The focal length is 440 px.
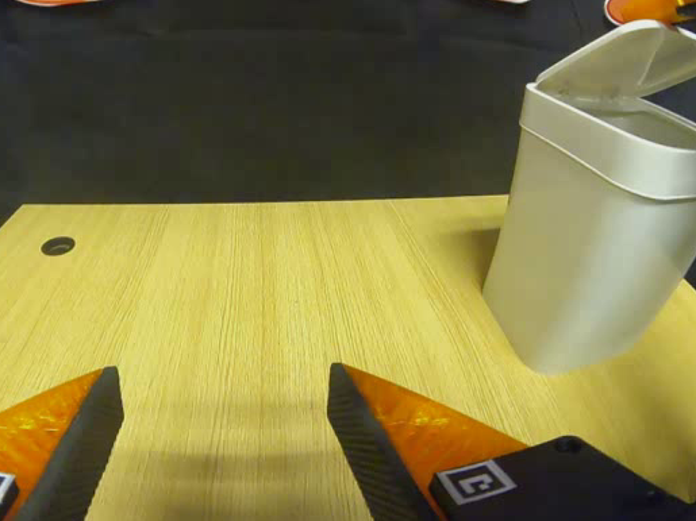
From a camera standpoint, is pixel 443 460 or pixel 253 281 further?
pixel 253 281

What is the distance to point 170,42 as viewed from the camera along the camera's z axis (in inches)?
17.01

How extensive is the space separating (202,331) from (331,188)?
1.042 ft

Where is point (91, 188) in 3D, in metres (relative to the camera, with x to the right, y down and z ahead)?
(-0.380, -0.116, 0.555)

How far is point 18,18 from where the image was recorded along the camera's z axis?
343 mm

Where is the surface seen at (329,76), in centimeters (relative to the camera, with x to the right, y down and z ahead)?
(-1.4, -26.8, 51.6)

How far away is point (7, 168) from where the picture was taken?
48.7 centimetres

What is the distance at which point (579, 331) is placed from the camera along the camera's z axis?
387 millimetres

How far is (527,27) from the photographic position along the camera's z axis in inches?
20.19

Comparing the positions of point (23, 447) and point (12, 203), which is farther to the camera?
point (12, 203)

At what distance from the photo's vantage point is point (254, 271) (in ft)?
1.788

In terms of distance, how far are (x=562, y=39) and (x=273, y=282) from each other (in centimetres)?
59.3

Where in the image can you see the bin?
[602,235]

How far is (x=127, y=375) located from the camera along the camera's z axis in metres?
0.385

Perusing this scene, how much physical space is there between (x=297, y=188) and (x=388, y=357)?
318 mm

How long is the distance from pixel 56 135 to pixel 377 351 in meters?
0.534

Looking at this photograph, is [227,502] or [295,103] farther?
[295,103]

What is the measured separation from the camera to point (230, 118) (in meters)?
0.528

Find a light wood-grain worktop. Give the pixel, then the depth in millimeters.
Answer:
(223, 303), 494 millimeters
